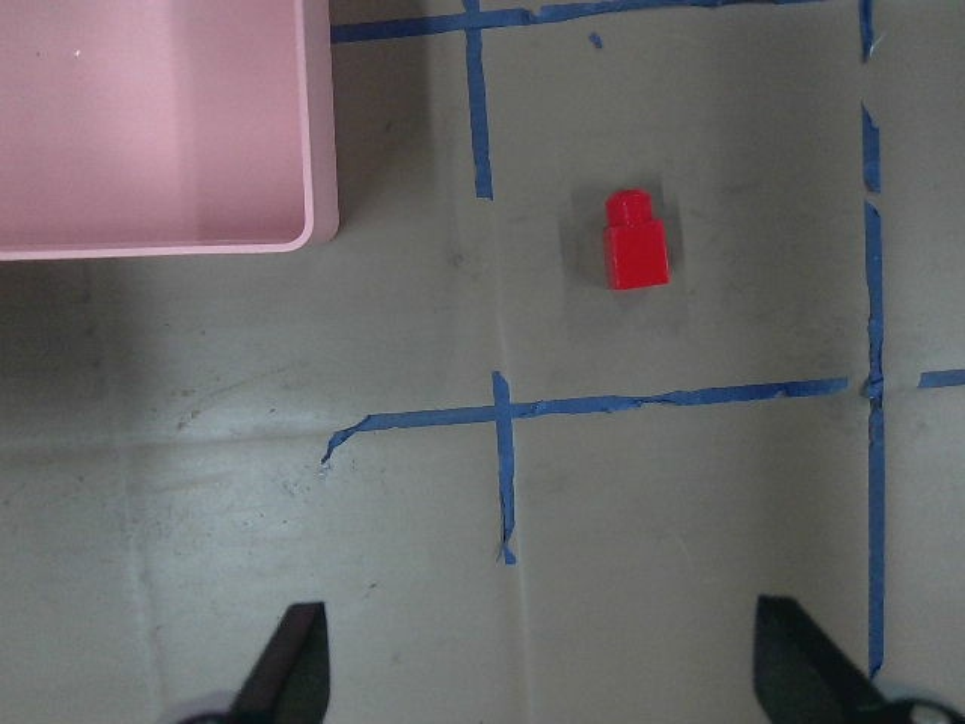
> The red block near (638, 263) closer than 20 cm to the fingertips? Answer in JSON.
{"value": false}
